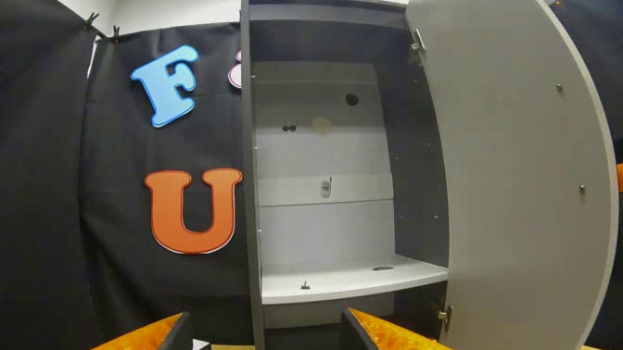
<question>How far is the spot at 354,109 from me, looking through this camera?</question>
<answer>749 mm</answer>
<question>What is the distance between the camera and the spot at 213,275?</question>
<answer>780 mm</answer>
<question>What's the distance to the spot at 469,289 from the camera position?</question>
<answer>400 mm</answer>
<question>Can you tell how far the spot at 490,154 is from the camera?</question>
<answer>374 mm</answer>
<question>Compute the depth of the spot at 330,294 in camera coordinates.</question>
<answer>413 mm</answer>
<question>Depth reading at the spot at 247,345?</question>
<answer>729 mm</answer>
